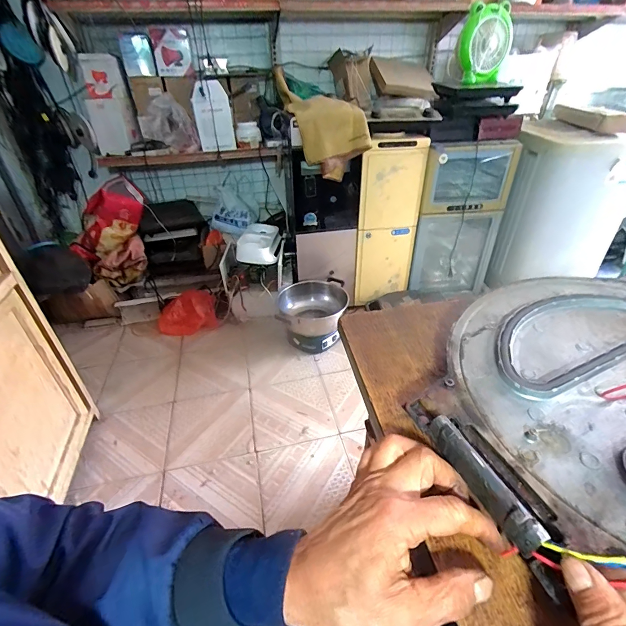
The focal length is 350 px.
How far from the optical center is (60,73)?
176.7 cm

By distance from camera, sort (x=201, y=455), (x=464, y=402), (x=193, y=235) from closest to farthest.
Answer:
(x=464, y=402)
(x=201, y=455)
(x=193, y=235)

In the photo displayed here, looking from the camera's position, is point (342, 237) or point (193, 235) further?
point (193, 235)

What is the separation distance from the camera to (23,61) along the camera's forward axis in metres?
1.718

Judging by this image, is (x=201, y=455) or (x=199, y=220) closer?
(x=201, y=455)

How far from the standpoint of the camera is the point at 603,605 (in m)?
0.174

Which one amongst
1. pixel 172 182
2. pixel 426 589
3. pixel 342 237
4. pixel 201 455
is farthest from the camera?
pixel 172 182

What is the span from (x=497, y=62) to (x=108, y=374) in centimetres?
218.0

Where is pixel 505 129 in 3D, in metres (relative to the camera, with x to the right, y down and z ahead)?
(0.850, -0.807, 1.526)

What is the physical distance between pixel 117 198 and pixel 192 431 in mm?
1217

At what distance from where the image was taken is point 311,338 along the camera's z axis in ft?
5.139

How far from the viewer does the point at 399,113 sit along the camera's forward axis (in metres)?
1.436

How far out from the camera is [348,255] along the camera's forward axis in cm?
175.6

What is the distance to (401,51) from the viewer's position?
2.010 meters

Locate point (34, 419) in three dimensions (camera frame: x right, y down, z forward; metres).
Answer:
(-0.807, 0.310, 1.003)

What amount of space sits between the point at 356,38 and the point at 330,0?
10.55 inches

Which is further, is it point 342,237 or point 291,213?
point 291,213

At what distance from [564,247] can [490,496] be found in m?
2.046

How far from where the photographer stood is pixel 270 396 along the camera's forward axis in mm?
1421

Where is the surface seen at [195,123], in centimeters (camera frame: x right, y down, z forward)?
(-60.2, -96.9, 177.1)

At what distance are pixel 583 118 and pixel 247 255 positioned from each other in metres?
1.640

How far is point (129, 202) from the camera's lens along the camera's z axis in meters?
1.726

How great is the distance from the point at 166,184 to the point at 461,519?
7.832 ft
